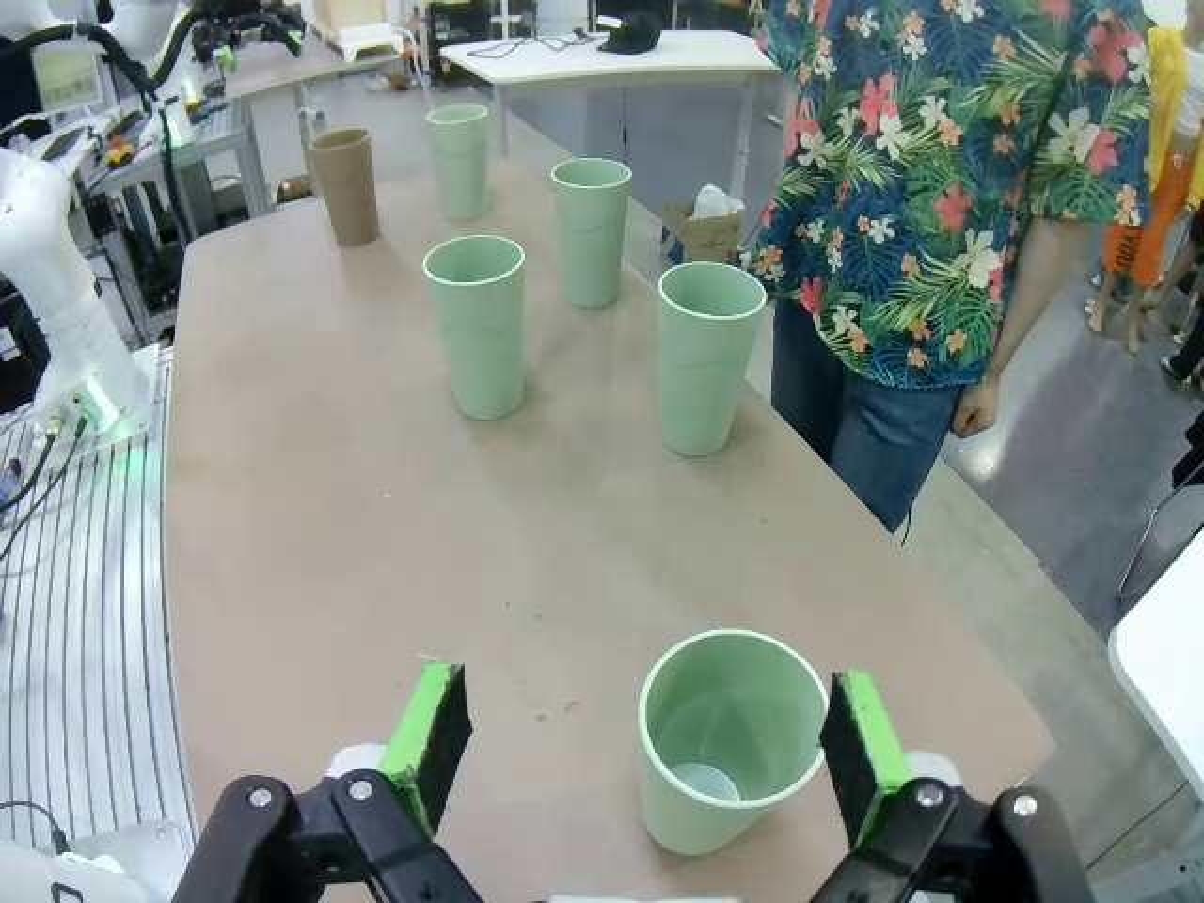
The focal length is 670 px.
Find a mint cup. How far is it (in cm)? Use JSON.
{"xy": [486, 339], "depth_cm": 58.0}
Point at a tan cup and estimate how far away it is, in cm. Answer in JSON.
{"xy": [341, 151], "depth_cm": 79.3}
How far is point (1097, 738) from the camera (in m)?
1.27
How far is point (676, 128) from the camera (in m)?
3.72
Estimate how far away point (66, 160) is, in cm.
177.8
